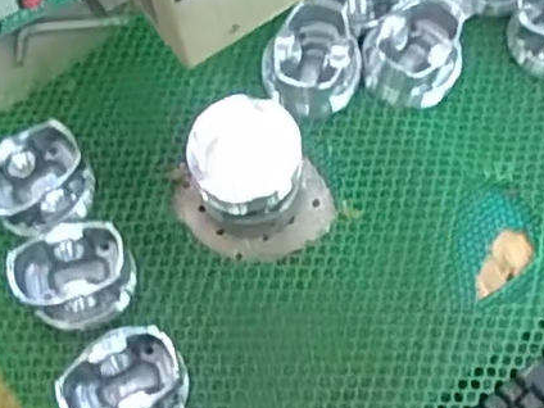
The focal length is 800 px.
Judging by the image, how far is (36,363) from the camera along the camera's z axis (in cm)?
60.6

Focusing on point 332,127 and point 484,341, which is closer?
point 484,341

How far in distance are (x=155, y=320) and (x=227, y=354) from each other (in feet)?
0.203

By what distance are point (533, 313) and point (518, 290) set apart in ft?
0.066

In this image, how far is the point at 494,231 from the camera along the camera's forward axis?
615mm

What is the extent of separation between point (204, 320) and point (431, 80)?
0.855 ft

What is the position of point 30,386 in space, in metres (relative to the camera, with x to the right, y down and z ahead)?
(-0.180, 0.136, 0.599)

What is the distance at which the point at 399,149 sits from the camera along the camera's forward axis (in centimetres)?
64.1

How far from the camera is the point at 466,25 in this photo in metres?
0.687

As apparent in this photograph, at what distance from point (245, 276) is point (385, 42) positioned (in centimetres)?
21.7

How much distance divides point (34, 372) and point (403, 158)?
32.7cm

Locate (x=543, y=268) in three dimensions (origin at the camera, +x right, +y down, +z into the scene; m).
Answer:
(0.208, 0.050, 0.610)

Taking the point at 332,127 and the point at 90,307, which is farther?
the point at 332,127

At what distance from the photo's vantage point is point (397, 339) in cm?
58.7

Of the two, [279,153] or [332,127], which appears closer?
[279,153]

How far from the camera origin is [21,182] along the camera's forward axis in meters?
0.634

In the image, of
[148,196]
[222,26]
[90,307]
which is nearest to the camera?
[222,26]

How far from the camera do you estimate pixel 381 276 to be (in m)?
0.606

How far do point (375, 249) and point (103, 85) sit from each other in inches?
10.66

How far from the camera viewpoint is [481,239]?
2.003 ft

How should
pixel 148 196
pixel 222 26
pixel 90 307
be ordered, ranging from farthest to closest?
pixel 148 196 > pixel 90 307 > pixel 222 26

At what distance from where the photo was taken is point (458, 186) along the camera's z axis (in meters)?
0.621

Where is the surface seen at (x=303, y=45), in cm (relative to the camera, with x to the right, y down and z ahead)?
(2.6, -13.0, 66.5)
